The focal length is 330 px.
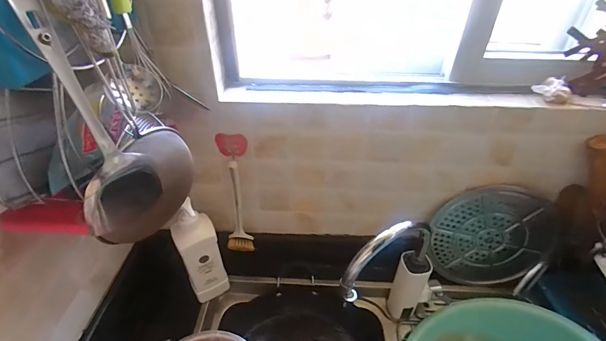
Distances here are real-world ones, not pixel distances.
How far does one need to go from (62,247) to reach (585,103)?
971 mm

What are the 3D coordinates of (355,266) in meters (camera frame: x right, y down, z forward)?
(0.084, 0.155, 0.535)

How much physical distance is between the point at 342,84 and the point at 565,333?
2.154 feet

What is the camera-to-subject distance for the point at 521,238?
0.748 metres

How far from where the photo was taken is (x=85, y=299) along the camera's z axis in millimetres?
622

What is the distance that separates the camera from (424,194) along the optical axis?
71.8 centimetres

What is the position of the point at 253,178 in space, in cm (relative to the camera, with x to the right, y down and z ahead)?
(-10.7, 1.6, 71.3)

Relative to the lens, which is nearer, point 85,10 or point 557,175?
point 85,10

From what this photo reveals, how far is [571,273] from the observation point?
0.812 meters

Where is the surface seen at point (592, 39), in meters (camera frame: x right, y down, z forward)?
(0.507, -0.229, 0.582)

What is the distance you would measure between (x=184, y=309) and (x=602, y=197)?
2.950 ft

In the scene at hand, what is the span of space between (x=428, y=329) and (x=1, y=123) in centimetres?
82.3

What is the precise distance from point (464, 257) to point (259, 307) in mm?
503

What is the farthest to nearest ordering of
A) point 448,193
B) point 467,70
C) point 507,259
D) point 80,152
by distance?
point 507,259, point 448,193, point 467,70, point 80,152

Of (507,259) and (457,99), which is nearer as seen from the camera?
(457,99)

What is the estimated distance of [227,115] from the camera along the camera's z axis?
62.9 cm

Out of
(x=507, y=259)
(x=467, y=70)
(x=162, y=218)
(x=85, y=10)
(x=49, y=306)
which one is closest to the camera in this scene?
(x=85, y=10)

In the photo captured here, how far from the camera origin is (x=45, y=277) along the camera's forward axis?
0.535 m

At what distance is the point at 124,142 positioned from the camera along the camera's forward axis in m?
0.411

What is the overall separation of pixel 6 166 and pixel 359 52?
0.620 meters

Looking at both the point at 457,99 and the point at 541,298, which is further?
the point at 541,298

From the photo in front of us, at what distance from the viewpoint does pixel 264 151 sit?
67.1cm

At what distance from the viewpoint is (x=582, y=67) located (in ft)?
1.994
